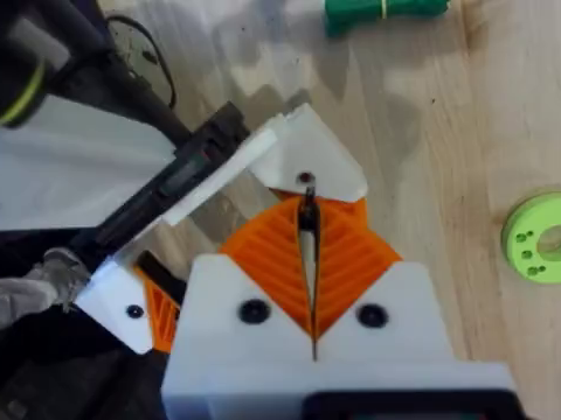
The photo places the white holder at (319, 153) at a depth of 0.21 metres.
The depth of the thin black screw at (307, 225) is 0.18 metres.
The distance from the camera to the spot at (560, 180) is 0.38 metres.
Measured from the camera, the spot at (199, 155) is 0.20 metres away.
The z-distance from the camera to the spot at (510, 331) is 0.44 metres.
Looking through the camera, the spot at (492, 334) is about 0.45 metres away.
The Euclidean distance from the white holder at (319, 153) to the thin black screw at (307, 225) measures 0.04 metres.
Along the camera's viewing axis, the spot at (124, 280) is 0.25 metres out.
